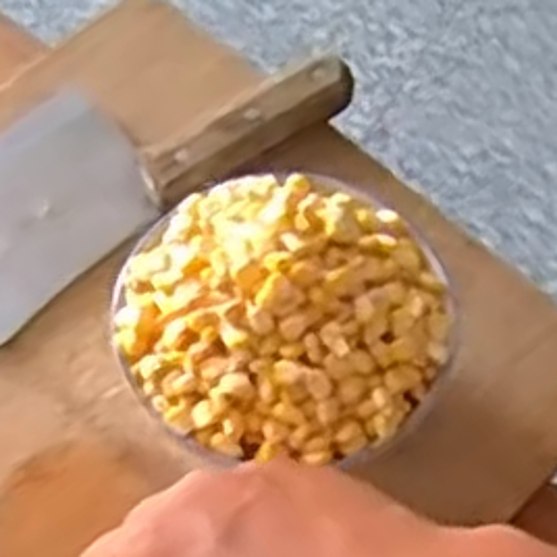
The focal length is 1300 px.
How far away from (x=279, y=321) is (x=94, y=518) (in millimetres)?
121

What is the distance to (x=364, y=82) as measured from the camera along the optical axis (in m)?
1.042

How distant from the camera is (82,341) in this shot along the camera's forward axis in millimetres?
531

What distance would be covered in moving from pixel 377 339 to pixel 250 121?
139 millimetres

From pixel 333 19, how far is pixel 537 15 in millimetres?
168

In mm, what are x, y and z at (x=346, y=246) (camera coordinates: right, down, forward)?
(24, -11, 458)

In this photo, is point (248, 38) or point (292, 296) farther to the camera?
point (248, 38)

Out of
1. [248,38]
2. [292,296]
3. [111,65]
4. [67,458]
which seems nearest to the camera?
[292,296]

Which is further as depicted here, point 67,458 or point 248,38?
point 248,38

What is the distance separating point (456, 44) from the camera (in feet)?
3.497

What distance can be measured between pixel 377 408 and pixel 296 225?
0.069m

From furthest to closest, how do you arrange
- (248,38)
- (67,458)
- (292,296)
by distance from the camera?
(248,38), (67,458), (292,296)

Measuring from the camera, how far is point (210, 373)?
0.440 metres

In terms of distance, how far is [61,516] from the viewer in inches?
19.43

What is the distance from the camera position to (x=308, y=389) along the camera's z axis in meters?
0.438

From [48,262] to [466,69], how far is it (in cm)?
59.4

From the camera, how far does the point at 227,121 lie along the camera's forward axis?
54.8 cm

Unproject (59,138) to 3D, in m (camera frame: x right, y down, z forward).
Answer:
(-0.095, -0.061, 0.561)

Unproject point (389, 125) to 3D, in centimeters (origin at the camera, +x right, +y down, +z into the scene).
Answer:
(8.7, -12.0, 102.9)

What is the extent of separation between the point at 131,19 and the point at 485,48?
52.7cm

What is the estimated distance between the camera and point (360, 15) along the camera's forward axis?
1083 millimetres

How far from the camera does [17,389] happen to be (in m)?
0.514
